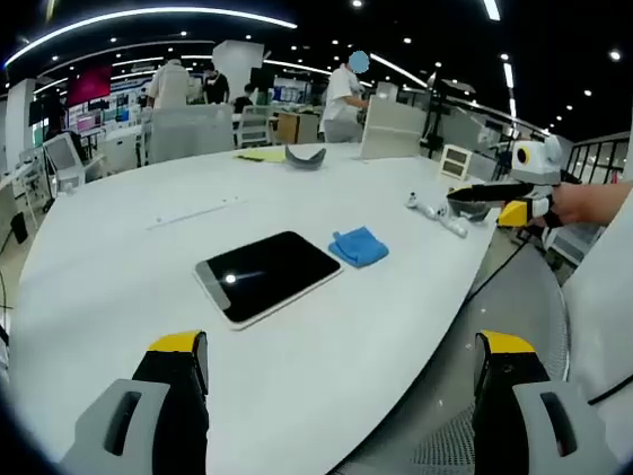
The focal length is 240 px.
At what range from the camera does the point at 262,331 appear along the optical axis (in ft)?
1.018

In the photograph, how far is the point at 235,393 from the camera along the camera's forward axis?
0.225 m

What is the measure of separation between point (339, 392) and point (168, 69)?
2349 millimetres

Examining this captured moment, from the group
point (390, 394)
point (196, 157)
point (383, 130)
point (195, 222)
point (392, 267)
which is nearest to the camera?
point (390, 394)

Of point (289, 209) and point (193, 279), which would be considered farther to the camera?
point (289, 209)

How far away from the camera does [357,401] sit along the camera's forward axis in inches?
9.22

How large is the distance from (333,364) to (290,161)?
2.750 feet

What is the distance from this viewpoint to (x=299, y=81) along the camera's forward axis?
5135mm

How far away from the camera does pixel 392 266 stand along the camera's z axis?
0.469 m

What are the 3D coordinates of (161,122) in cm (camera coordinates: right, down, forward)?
(-76.1, -54.1, 88.1)

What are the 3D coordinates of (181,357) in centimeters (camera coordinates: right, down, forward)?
(-5.8, 5.0, 8.0)

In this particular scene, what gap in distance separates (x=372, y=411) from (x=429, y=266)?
0.348 meters

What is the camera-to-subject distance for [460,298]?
1.311 feet

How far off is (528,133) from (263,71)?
19.005ft

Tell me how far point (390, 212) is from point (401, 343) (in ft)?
1.530

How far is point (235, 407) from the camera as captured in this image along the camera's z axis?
20.9cm

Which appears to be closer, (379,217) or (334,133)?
(379,217)

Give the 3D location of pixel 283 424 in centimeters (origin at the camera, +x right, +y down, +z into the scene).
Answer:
(-4.1, 20.4, 20.1)

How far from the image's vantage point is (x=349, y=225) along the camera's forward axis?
0.599 metres

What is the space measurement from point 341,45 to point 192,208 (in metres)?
5.815

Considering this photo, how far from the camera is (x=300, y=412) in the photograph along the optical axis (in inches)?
8.56

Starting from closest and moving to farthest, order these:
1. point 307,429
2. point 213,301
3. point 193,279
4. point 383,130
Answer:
1. point 307,429
2. point 213,301
3. point 193,279
4. point 383,130

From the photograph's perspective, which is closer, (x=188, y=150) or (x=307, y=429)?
(x=307, y=429)
